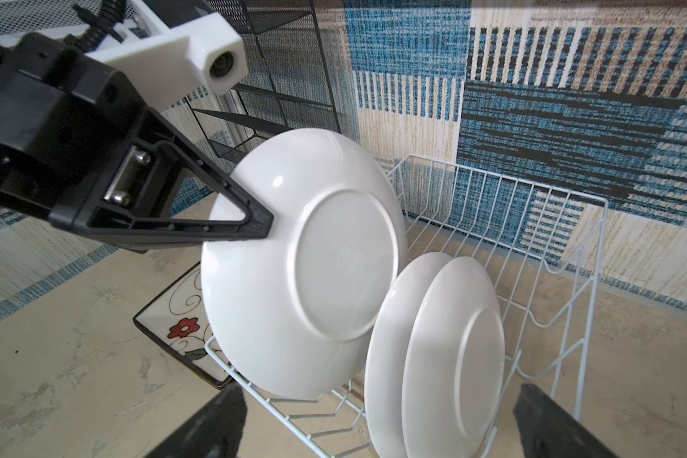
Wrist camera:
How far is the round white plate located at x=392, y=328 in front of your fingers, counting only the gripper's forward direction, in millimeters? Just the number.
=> 109
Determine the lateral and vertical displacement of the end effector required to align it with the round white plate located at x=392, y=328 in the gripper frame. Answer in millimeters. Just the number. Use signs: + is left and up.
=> (-7, -66)
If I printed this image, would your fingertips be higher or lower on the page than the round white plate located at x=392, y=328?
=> lower
